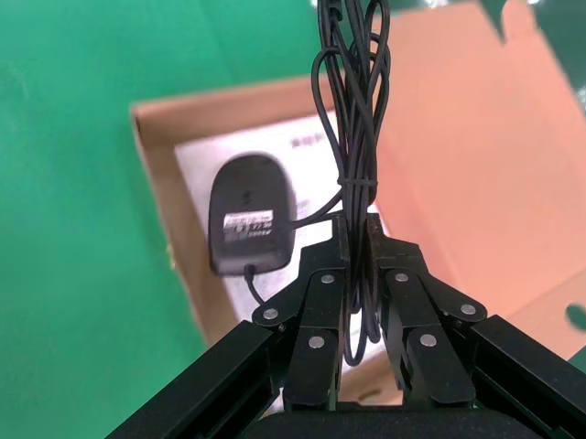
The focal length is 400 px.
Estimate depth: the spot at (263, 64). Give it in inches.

It's 14.6 inches away.

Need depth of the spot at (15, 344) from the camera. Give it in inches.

Roughly 9.9 inches.

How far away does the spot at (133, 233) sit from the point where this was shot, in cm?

About 28.9 centimetres from the camera.

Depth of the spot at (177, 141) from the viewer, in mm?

314 millimetres, roughly.

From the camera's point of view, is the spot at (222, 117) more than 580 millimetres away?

Nope

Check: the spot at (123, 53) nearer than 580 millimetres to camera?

Yep

